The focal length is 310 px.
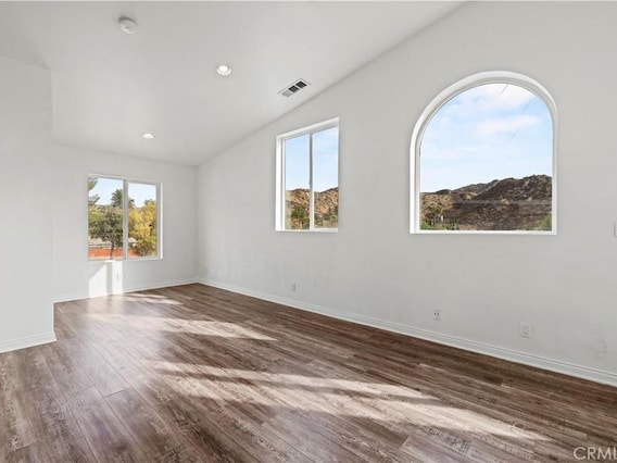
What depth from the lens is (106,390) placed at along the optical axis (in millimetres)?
2184

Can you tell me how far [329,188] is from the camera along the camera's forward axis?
429cm

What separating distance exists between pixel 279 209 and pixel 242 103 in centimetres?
163

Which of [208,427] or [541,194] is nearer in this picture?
[208,427]

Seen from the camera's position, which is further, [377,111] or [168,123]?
[168,123]

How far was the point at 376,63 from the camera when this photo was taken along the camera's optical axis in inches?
145

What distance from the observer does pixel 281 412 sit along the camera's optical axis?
1.96 meters

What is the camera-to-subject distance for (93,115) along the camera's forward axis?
4073 millimetres

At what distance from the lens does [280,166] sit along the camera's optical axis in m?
4.93

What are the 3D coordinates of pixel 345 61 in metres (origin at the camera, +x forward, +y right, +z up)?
(3.64, 0.44, 2.01)

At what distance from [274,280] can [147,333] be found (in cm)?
198

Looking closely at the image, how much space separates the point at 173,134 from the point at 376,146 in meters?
3.30

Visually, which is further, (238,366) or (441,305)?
(441,305)

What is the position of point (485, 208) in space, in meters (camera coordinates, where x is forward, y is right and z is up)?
(3.11, 1.77, 0.23)

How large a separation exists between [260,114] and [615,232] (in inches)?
165

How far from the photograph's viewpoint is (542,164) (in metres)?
2.79

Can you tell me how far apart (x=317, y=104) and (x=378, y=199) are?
1.68 meters

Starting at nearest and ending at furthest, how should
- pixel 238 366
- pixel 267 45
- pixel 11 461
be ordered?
pixel 11 461 < pixel 238 366 < pixel 267 45

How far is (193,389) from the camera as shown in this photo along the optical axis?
7.29 ft

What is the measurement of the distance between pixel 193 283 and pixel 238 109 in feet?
12.4

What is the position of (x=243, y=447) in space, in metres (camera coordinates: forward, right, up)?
(1.64, -0.35, -1.16)

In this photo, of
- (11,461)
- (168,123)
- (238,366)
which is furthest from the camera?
(168,123)

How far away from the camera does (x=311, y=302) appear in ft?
14.3
